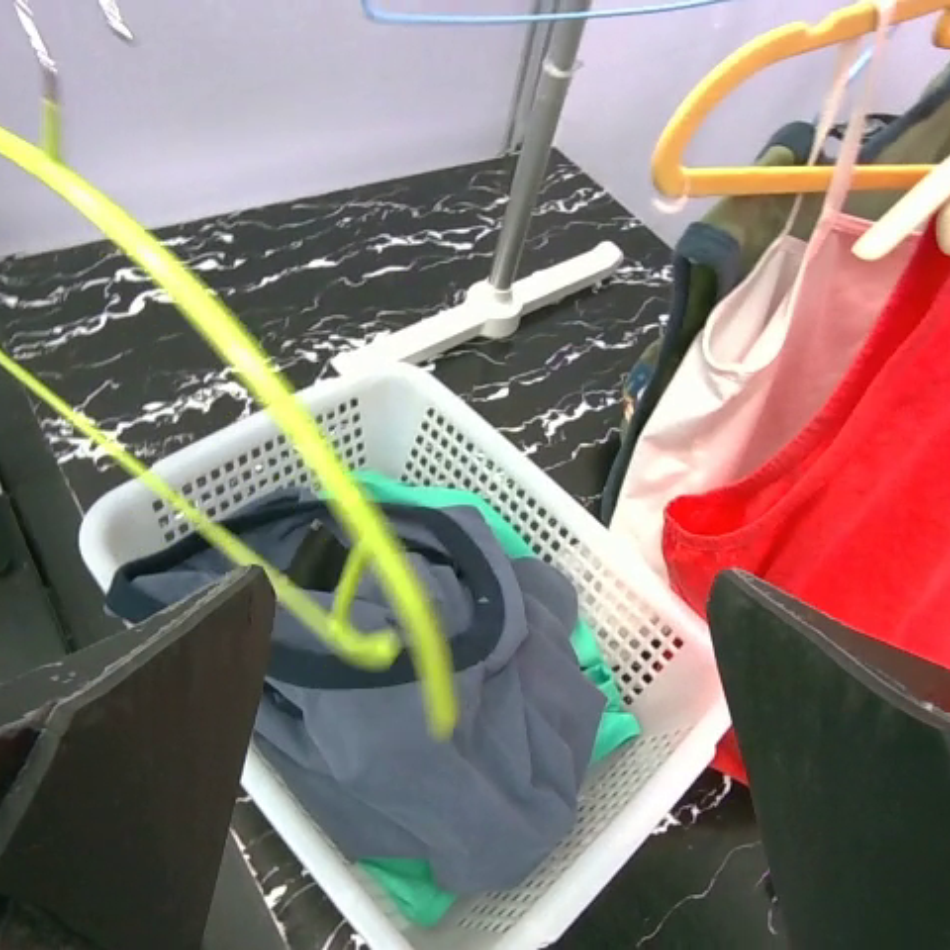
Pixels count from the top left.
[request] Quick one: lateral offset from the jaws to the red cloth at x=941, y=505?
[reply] Right 22.2 cm
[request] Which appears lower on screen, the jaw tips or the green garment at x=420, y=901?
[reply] The green garment at x=420, y=901
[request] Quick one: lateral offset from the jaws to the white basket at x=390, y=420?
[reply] Left 7.4 cm
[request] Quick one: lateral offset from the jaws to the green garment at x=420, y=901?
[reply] Left 3.6 cm
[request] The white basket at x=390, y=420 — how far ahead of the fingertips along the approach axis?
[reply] 33.4 cm
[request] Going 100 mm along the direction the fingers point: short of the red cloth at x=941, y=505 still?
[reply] Yes
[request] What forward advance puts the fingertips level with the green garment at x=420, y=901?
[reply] 1.2 cm
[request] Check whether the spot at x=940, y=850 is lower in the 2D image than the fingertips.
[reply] Yes
